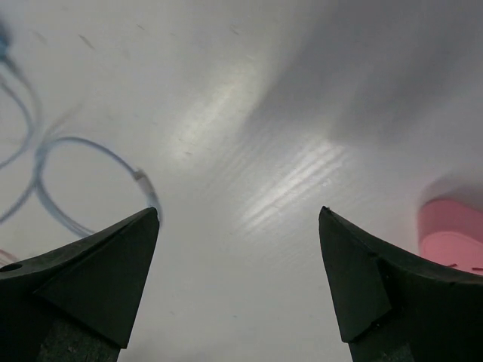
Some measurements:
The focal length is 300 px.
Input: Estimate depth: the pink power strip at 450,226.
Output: 16.2cm.
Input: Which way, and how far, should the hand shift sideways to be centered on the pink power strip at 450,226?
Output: 11.7cm right.
